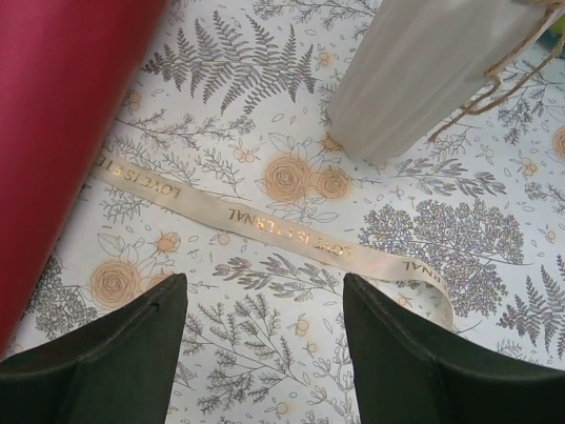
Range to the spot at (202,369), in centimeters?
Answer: 33.1 cm.
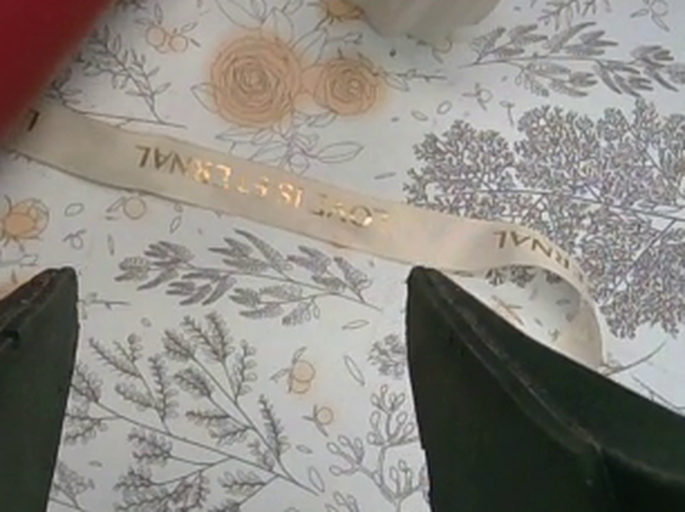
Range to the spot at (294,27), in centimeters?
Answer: 38.8 cm.
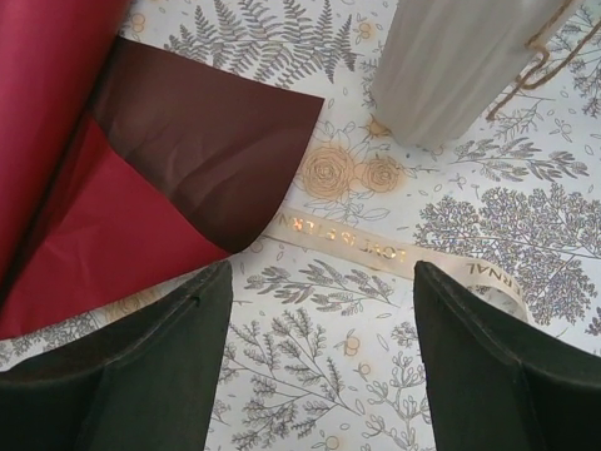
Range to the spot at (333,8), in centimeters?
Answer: 39.3 cm.
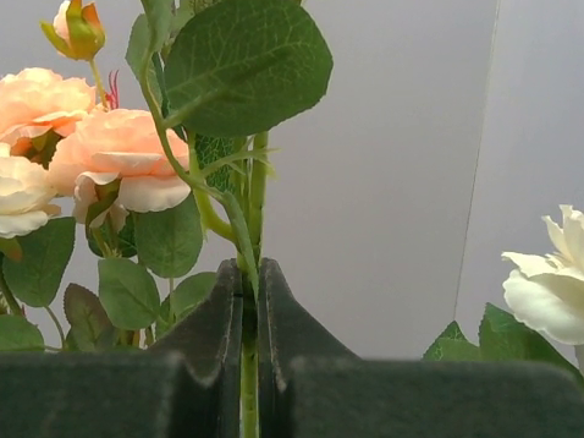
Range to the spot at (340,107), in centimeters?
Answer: 57.5 cm.
